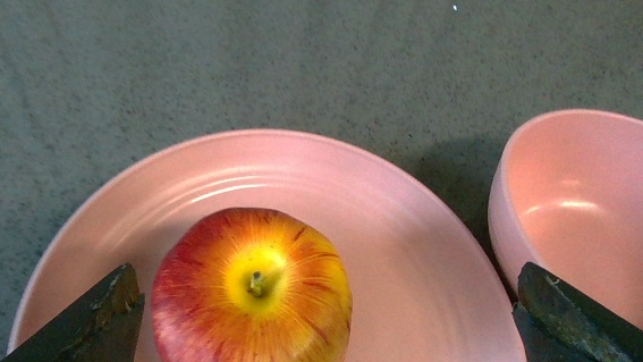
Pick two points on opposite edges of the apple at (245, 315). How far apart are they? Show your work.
Physical span ≈ 6.2 cm
Opposite edges: (154, 335), (350, 293)
Span in the image = √((350 − 154)² + (335 − 293)²) = 200 px
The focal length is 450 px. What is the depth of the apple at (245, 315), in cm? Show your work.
Distance from the camera = focal length × physical span / span in the image = 450 × 6.2 / 200 = 13.9 cm
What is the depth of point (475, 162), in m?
0.281
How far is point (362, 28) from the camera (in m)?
0.363
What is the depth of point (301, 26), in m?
0.355
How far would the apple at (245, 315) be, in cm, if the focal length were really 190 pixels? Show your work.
Distance from the camera = focal length × physical span / span in the image = 190 × 6.2 / 200 = 5.9 cm
